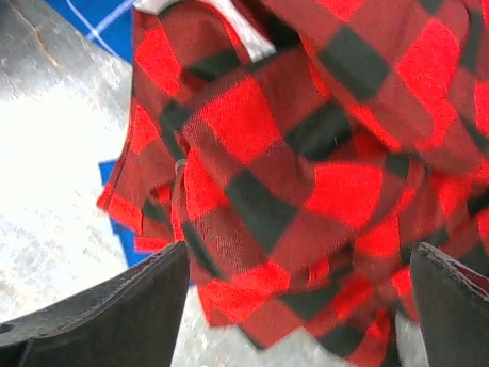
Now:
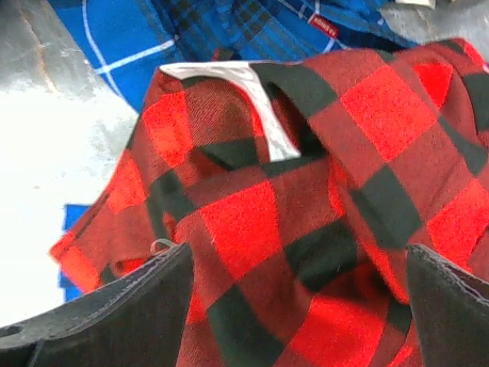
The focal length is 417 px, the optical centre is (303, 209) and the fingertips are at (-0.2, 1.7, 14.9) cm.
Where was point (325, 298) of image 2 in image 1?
[327, 165]
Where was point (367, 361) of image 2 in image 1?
[373, 204]
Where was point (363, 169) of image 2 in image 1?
[323, 31]
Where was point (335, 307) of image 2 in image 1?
[337, 170]
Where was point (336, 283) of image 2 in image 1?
[335, 152]
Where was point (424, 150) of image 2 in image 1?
[377, 3]
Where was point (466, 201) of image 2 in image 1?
[428, 39]
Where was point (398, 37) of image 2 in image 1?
out of view
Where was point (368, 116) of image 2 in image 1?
out of view
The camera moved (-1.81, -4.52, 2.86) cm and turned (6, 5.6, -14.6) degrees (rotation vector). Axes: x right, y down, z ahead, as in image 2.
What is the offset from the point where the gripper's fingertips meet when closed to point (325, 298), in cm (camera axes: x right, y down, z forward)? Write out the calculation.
Same point in image 1: (327, 165)
Lens distortion: small
With the camera's turn undone = (327, 165) rotated by (-6, -5.6, 14.6) degrees = (291, 211)
Parallax in y = 211 - 298 = -87 px
Pixels from centre = 211 - 209 = 2 px
Depth = (focal length · move down - pixels from centre · move ahead) / parallax = (417 · (-4.52) - 2 · 2.86) / (-87) = (-1884.84 - 5.72) / (-87) = -1890.56 / (-87) = 21.7 cm
Right of the camera = (x - centre x) · depth / focal length = (325 - 303) · 21.7 / 417 = 1.1 cm
Down from the camera = (y - centre y) · depth / focal length = (298 - 209) · 21.7 / 417 = 4.6 cm
Offset = (right, down, depth) - fingertips = (1.1, 4.6, 21.7) - (-0.2, 1.7, 14.9) = (1.3, 2.9, 6.8) cm
Between the fingers? no
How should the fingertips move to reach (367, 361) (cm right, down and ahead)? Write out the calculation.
Same point in image 1: (373, 204)
Lens distortion: small
With the camera's turn undone = (373, 204) rotated by (-6, -5.6, 14.6) degrees = (326, 260)
Parallax in y = 260 - 361 = -101 px
Pixels from centre = 260 - 209 = 51 px
Depth = (focal length · move down - pixels from centre · move ahead) / parallax = (417 · (-4.52) - 51 · 2.86) / (-101) = (-1884.84 - 145.86) / (-101) = -2030.7 / (-101) = 20.1 cm
Right of the camera = (x - centre x) · depth / focal length = (367 - 303) · 20.1 / 417 = 3.1 cm
Down from the camera = (y - centre y) · depth / focal length = (361 - 209) · 20.1 / 417 = 7.3 cm
Offset = (right, down, depth) - fingertips = (3.1, 7.3, 20.1) - (-0.2, 1.7, 14.9) = (3.3, 5.6, 5.2) cm
Between the fingers? no
